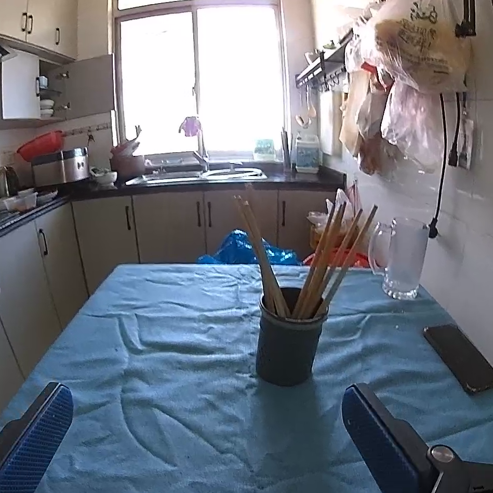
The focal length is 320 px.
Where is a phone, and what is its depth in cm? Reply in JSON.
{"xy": [460, 355], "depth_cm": 38.2}
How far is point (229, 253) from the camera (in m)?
1.107
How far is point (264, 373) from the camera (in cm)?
39.0
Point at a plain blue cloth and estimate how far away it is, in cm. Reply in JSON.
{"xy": [198, 487], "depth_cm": 26.2}
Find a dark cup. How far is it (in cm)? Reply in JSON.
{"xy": [287, 344], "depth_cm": 35.3}
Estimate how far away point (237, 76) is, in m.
1.759
